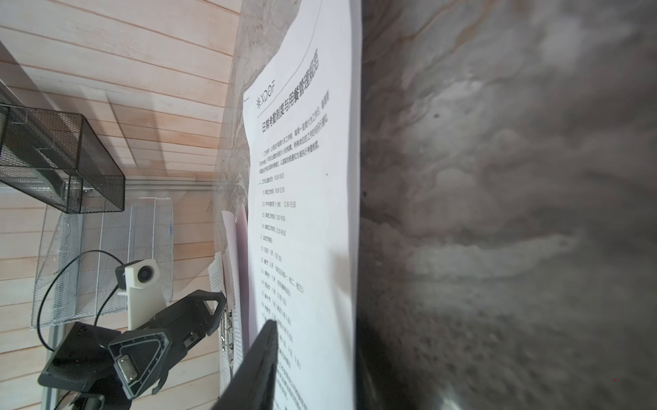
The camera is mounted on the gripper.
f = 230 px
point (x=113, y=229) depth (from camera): 28in.
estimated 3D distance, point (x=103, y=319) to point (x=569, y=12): 42in.
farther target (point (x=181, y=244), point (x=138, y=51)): Point (x=181, y=244).
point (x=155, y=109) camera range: 21in.
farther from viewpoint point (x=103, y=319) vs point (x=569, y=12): Point (x=103, y=319).
